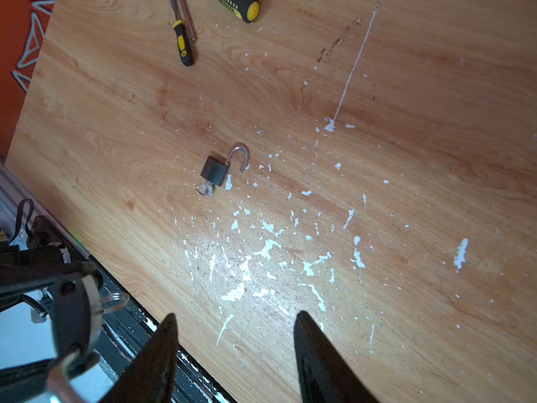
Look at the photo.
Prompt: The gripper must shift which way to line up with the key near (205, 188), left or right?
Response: The key near (205, 188) lies to the gripper's left.

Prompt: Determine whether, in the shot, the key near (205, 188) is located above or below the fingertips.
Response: In the shot, the key near (205, 188) is above the fingertips.

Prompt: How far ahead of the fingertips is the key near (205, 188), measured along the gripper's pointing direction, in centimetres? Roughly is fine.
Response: The forward distance from the fingertips along the approach axis to the key near (205, 188) is 22 cm.

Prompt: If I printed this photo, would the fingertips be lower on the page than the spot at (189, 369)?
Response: No.

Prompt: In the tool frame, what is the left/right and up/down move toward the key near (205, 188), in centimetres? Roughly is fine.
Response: The sideways and vertical offset from the gripper's axis to the key near (205, 188) is 4 cm left and 5 cm down.

